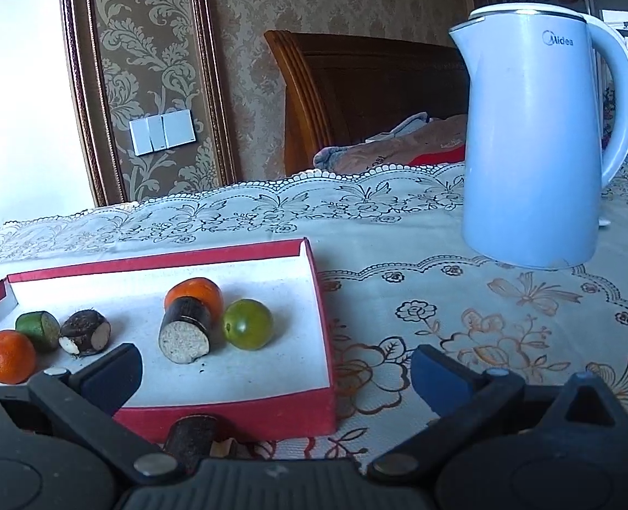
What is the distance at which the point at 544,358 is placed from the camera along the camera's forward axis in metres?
0.231

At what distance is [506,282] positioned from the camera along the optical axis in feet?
1.042

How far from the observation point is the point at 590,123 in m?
0.296

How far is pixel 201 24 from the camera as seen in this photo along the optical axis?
981 millimetres

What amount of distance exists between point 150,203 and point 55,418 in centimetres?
63.7

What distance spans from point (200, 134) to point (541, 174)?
94.9 cm

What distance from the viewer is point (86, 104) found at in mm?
807

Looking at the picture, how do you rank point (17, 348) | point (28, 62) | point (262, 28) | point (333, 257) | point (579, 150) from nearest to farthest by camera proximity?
point (17, 348)
point (579, 150)
point (333, 257)
point (28, 62)
point (262, 28)

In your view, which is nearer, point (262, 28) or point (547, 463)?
point (547, 463)

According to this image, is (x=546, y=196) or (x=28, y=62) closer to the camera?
(x=546, y=196)

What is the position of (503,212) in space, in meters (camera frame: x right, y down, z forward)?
(0.176, -0.038, 0.348)

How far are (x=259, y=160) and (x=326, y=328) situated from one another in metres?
1.121

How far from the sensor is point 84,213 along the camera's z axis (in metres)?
0.650

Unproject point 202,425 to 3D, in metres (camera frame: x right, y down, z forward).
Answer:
(-0.050, 0.079, 0.173)

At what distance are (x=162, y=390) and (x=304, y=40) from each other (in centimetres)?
131.7

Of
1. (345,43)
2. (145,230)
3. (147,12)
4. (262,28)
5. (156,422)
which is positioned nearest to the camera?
(156,422)

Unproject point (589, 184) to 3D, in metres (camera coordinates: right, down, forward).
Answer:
(0.259, -0.063, 0.314)

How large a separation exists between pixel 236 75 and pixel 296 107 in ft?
0.711

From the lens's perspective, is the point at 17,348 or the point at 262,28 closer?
the point at 17,348

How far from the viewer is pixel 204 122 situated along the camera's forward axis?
1070mm

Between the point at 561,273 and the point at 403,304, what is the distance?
159 millimetres

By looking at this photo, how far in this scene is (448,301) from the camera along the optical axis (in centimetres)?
30.6

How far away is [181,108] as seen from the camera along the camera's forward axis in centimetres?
100.8
